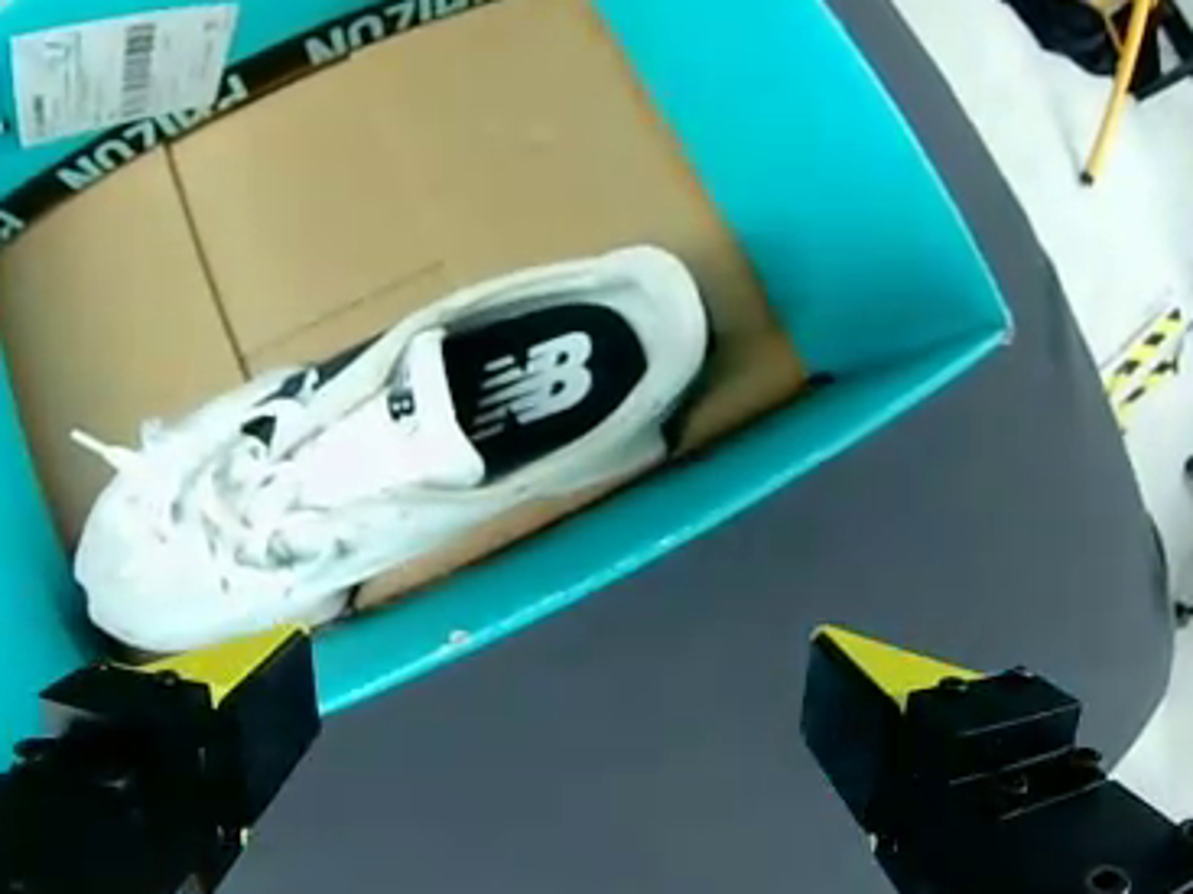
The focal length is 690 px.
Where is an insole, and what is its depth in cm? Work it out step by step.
Location: (541, 378)
Edges: (518, 317), (577, 437)
Size in pixels = sqrt((577 - 518)^2 + (437 - 317)^2) = 134 px
Physical size: about 5.3 cm
Depth = focal length * physical size / size in pixels = 690 * 5.3 / 134 = 27.3 cm
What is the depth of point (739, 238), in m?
0.34
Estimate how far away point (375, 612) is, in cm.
27.9
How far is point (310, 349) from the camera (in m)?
0.32
